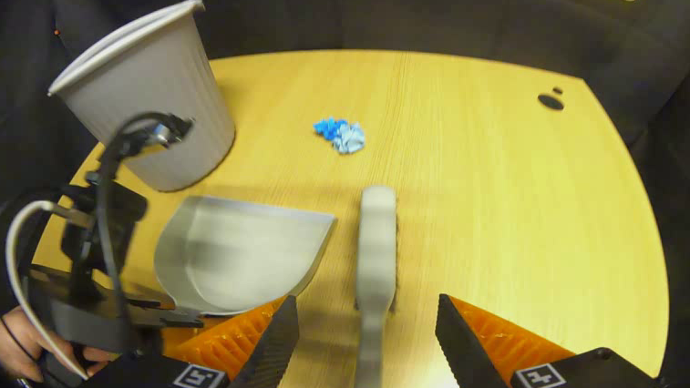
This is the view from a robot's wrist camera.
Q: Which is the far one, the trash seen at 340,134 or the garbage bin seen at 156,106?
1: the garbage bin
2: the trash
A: 2
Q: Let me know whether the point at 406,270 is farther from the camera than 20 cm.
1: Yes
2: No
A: 1
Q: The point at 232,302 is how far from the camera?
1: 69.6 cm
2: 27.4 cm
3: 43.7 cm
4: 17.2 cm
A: 2
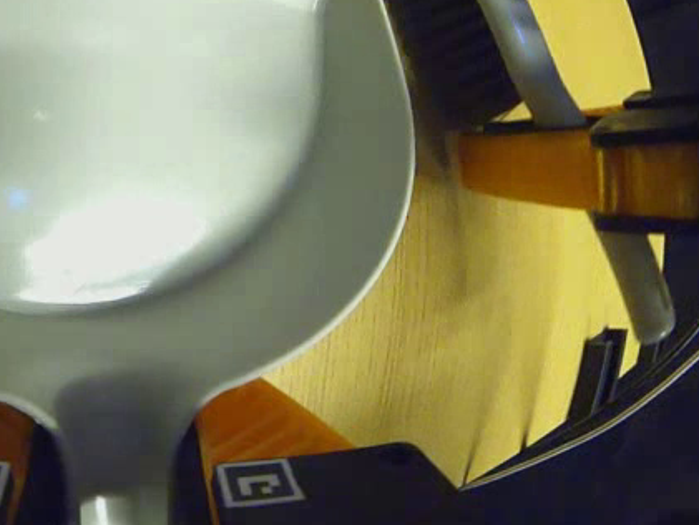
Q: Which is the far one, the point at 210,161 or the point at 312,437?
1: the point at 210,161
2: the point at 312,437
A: 1
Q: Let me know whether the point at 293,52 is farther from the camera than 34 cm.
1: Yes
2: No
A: 2
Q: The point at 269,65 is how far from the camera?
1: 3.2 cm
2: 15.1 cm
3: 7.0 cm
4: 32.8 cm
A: 2
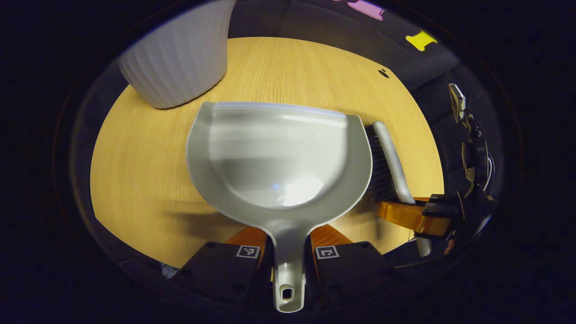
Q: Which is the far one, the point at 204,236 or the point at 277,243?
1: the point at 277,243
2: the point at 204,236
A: 2
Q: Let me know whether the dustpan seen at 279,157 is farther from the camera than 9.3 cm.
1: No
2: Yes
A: 2
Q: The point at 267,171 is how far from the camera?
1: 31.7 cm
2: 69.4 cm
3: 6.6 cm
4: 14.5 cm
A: 4
